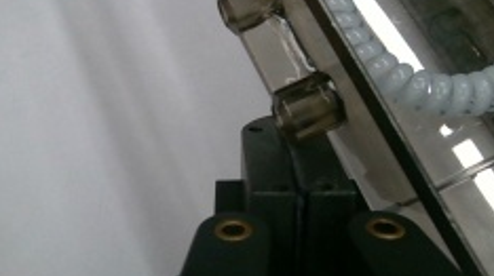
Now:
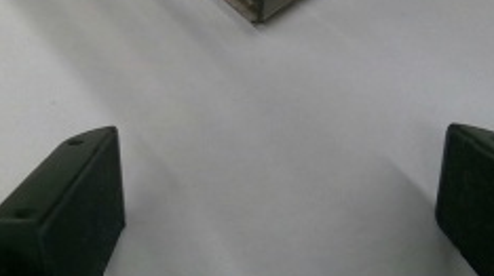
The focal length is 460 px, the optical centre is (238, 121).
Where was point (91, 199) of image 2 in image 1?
on the gripper
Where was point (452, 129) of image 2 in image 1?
on the gripper
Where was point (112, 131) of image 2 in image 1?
on the gripper
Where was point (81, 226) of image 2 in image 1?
on the gripper
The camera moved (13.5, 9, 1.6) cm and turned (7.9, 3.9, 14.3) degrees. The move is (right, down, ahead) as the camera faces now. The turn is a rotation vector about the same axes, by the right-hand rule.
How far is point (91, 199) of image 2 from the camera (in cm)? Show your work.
Match in image 1: it moves with the camera, so can't triangulate
Estimated depth ≈ 7.5 cm
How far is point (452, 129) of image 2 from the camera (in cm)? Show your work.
Match in image 1: it moves with the camera, so can't triangulate
Estimated depth ≈ 8.8 cm
